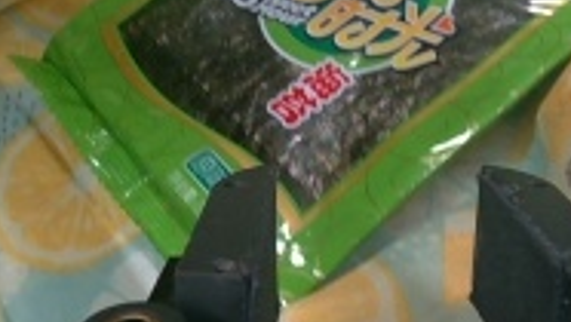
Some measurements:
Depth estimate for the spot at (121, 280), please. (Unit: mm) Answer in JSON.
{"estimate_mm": 165}

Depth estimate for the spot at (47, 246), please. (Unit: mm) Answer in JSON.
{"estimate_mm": 175}

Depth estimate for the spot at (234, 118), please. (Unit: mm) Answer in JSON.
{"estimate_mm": 161}

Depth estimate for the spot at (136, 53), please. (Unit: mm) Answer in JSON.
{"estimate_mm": 178}

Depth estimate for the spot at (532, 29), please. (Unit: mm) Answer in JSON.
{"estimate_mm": 155}

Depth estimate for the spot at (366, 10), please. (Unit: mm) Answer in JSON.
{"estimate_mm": 170}

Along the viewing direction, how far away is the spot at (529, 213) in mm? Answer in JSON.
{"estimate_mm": 75}

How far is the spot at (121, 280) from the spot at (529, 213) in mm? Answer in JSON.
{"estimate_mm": 115}

